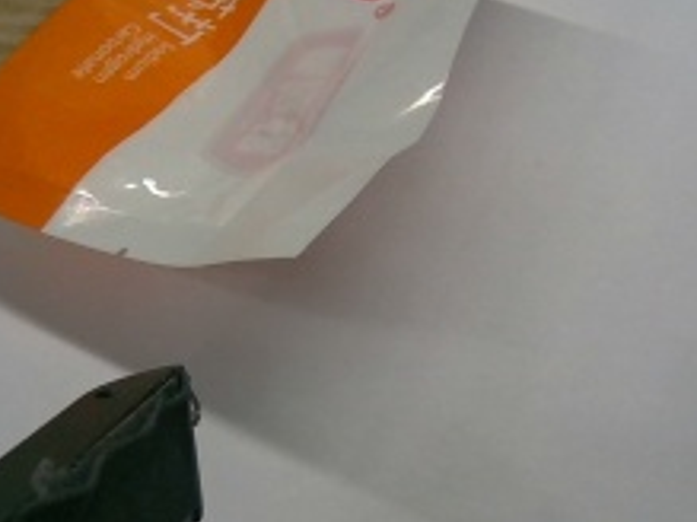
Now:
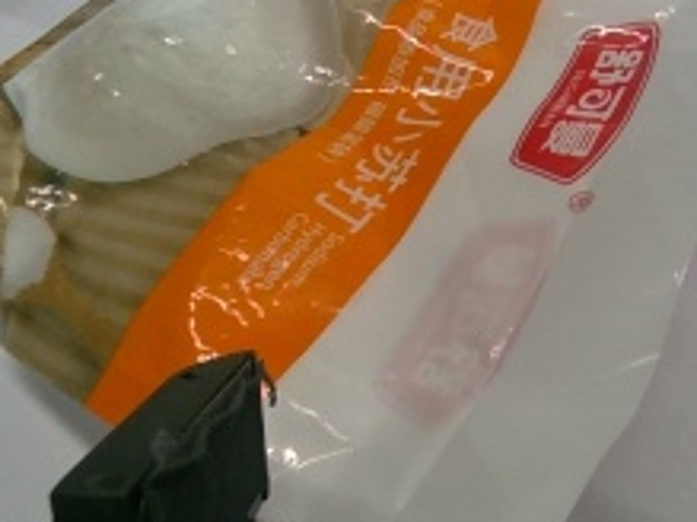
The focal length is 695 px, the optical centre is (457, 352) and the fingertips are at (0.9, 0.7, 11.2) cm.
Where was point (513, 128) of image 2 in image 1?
out of view
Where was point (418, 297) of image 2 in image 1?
[245, 90]
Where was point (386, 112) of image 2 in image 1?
out of view
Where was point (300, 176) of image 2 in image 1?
out of view
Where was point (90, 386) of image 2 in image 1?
out of view
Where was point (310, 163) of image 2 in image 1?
out of view
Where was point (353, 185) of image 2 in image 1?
[185, 10]
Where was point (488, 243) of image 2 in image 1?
[306, 47]
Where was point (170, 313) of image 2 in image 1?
[3, 104]
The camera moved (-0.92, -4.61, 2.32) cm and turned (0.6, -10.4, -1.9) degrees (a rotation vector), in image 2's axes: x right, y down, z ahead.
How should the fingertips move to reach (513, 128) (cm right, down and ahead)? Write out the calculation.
Match in image 1: out of view, so can't triangulate
Depth by eye ≈ 15.1 cm
Right of the camera = (x - centre x) · depth / focal length = (513 - 457) · 15.1 / 695 = 1.2 cm
Down from the camera = (y - centre y) · depth / focal length = (128 - 352) · 15.1 / 695 = -4.9 cm
From the fingertips = (right, down, depth) - fingertips = (1.2, -4.9, 15.1) - (0.9, 0.7, 11.2) = (0.3, -5.6, 3.9) cm
Between the fingers? no
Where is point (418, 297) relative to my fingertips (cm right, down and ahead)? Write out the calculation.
Match in image 1: (245, 90)
Lens distortion: small
Corrected for the turn = (245, 90) rotated by (-0.6, 10.4, 1.9) degrees = (386, 103)
Parallax in y = 103 - 297 = -194 px
Pixels from centre = 103 - 352 = -249 px
Depth = (focal length · move down - pixels from centre · move ahead) / parallax = (695 · (-4.61) - (-249) · 2.32) / (-194) = (-3203.95 - (-577.68)) / (-194) = -2626.27 / (-194) = 13.5 cm
Right of the camera = (x - centre x) · depth / focal length = (418 - 457) · 13.5 / 695 = -0.8 cm
Down from the camera = (y - centre y) · depth / focal length = (297 - 352) · 13.5 / 695 = -1.1 cm
From the fingertips = (right, down, depth) - fingertips = (-0.8, -1.1, 13.5) - (0.9, 0.7, 11.2) = (-1.7, -1.8, 2.3) cm
Between the fingers? no
